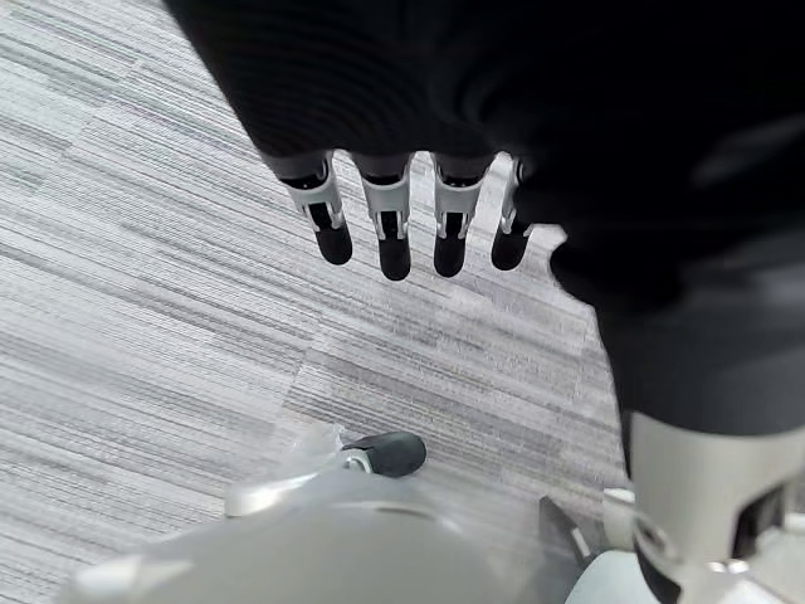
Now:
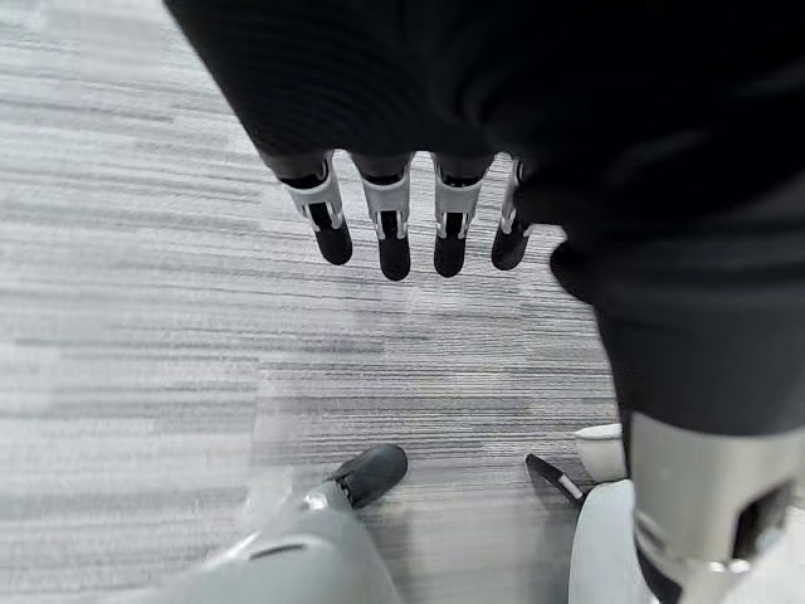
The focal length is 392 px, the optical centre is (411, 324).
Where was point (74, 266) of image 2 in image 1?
[192, 175]
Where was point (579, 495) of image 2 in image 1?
[587, 553]
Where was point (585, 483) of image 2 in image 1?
[596, 546]
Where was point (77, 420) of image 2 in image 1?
[150, 311]
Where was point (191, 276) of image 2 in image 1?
[287, 217]
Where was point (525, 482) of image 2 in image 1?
[531, 522]
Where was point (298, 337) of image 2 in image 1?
[362, 305]
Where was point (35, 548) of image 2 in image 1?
[76, 410]
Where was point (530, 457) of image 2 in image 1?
[545, 499]
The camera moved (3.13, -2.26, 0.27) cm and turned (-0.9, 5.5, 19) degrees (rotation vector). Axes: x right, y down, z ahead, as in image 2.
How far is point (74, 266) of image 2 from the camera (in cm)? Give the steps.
Match in image 1: (192, 175)
Lens distortion: small
Corrected for the turn = (192, 175) rotated by (0.9, -5.5, -19) degrees = (97, 250)
Shift in x = 97 - 74 = 23 px
Pixels from centre = 97 - 411 = -314 px
Depth = (focal length * move right - pixels from centre * move ahead) / shift = (392 * 3.13 - (-314) * 0.27) / 23 = (1226.96 - (-84.78)) / 23 = 1311.74 / 23 = 57.0 cm
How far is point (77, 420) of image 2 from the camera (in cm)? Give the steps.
Match in image 1: (150, 311)
Lens distortion: small
Corrected for the turn = (150, 311) rotated by (0.9, -5.5, -19) degrees = (103, 402)
Shift in x = 103 - 77 = 26 px
Pixels from centre = 103 - 411 = -308 px
Depth = (focal length * move right - pixels from centre * move ahead) / shift = (392 * 3.13 - (-308) * 0.27) / 26 = (1226.96 - (-83.16)) / 26 = 1310.12 / 26 = 50.4 cm
